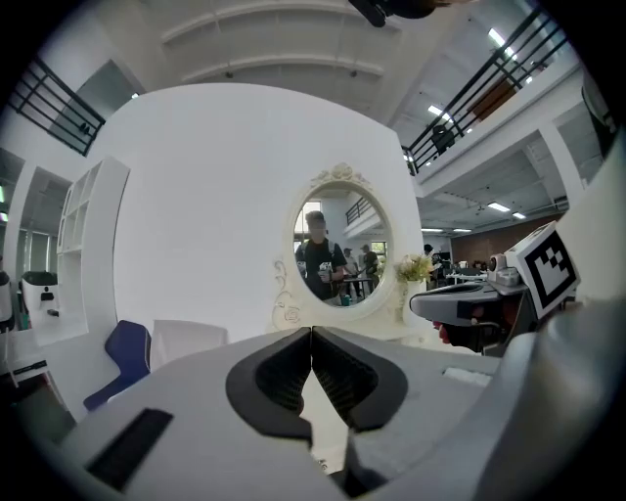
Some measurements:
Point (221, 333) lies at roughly 553 mm from the camera.
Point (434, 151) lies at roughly 2229 mm from the camera.
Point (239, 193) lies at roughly 615 mm from the camera.
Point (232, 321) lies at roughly 584 mm from the camera.
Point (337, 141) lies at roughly 684 mm from the camera.
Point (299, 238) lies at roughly 620 mm from the camera.
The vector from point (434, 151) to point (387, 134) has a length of 2900 mm.
